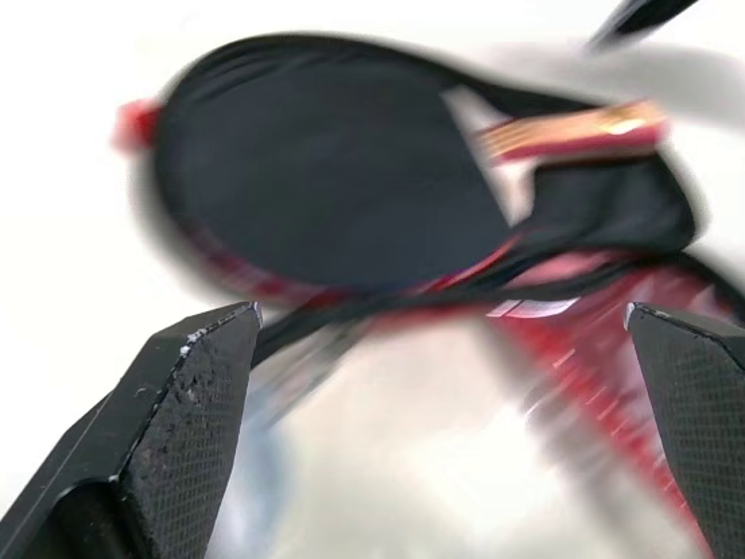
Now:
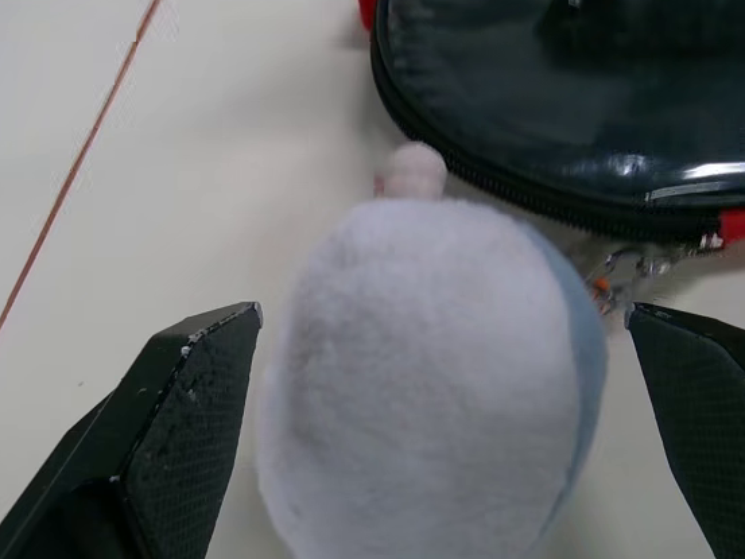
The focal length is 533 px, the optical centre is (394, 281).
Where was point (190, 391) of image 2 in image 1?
on the gripper
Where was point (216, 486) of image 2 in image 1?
on the gripper
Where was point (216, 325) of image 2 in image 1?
on the gripper
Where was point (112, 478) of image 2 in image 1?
on the gripper
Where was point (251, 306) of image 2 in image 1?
on the gripper
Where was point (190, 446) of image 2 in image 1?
on the gripper
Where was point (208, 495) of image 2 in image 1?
on the gripper
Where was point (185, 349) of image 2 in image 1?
on the gripper
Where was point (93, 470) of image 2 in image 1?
on the gripper
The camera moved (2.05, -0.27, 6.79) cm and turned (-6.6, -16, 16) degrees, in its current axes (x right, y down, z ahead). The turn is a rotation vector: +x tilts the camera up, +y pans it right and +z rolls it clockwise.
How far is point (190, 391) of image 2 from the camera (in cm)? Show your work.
Same point in image 1: it moves with the camera, so can't triangulate
Depth: about 7.0 cm
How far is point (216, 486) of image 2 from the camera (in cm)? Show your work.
Same point in image 1: it moves with the camera, so can't triangulate
Depth: about 7.8 cm
